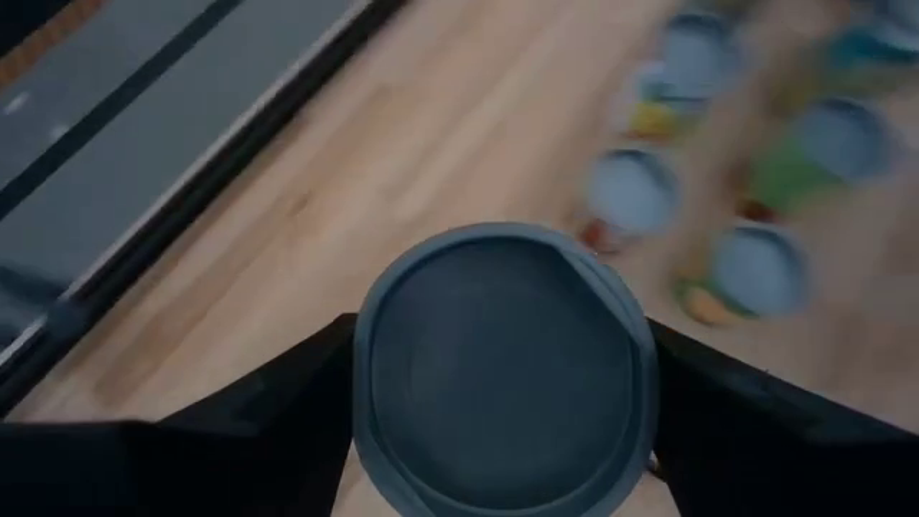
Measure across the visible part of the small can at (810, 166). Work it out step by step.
Actual size ≈ 5.3 cm
Opposite edges: (793, 123), (822, 193)
Apparent size = √((822 - 793)² + (193 - 123)²) = 76 px
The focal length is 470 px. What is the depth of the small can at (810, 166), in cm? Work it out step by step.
Distance = focal length · actual size / apparent size = 470 · 5.3 / 76 = 32.8 cm
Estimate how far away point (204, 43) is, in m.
1.451
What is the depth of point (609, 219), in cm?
31.3
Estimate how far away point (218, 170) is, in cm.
40.2
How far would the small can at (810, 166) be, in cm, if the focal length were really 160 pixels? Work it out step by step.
Distance = focal length · actual size / apparent size = 160 · 5.3 / 76 = 11.2 cm
